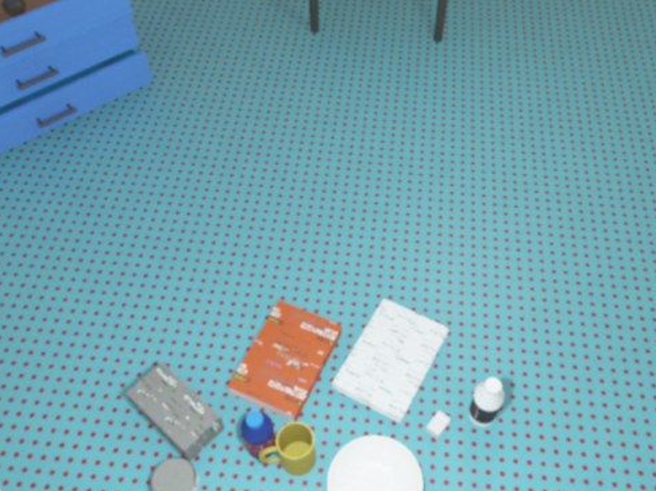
The book @ <390, 359> is how far from the camera (feet)? No need to be exact.
The distance from the camera to the book @ <390, 359> is 5 feet.
Give me the depth of the can @ <174, 480>. Use feet. No need to be exact.
The can @ <174, 480> lies at roughly 4 feet from the camera.
depth check: point <76, 118> beyond point <375, 344>? (yes/no)
yes
Find the depth of the bowl @ <374, 483>. Use feet. No need to be exact.
The bowl @ <374, 483> is at a depth of 4 feet.
